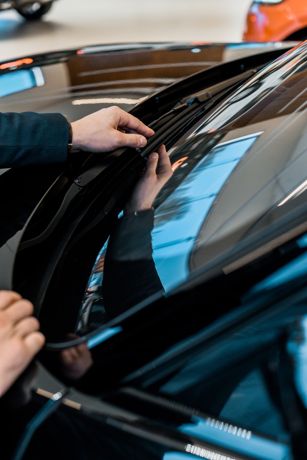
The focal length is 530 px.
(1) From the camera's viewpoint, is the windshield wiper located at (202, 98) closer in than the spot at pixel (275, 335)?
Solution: No
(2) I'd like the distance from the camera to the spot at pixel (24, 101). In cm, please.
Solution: ~126.8 centimeters
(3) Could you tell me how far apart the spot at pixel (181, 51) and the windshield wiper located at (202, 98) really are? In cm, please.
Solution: ~47.4 centimeters
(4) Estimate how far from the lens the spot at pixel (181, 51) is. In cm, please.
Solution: ~159.8 centimeters
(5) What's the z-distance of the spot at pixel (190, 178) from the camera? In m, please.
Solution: ~0.883 meters
